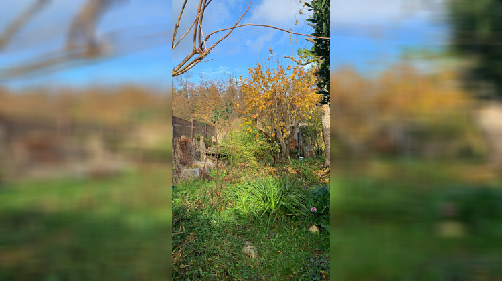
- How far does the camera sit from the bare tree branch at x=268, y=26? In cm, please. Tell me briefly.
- That's 310 cm.
